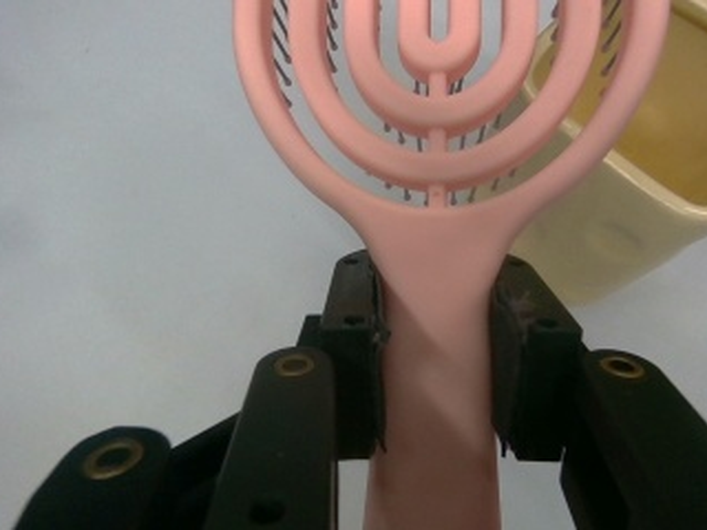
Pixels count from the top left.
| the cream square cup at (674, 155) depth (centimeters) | 20.0 |
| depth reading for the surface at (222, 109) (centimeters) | 27.9 |
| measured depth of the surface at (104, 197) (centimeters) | 26.2 |
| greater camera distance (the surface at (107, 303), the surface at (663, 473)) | surface at (107, 303) |
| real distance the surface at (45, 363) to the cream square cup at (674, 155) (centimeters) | 30.3 |
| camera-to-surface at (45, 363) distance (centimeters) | 23.4 |
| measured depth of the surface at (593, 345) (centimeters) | 23.1 |
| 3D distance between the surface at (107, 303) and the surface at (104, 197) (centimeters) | 5.9 |
